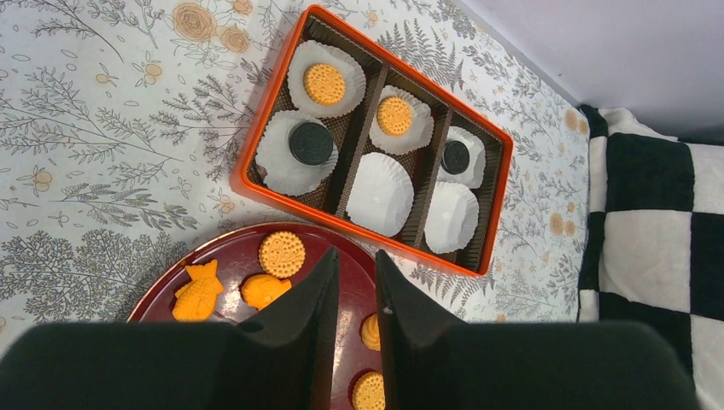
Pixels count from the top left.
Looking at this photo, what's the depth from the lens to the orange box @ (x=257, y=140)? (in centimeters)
32.8 centimeters
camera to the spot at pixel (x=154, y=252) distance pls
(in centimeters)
33.2 centimeters
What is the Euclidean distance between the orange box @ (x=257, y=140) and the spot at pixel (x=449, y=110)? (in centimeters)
25.2 centimeters
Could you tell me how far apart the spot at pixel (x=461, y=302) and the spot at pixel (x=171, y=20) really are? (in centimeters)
47.9 centimeters
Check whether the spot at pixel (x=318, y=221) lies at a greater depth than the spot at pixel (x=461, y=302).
No
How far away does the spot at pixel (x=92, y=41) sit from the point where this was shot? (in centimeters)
31.9 centimeters
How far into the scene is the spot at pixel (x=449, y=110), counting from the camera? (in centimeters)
46.2 centimeters
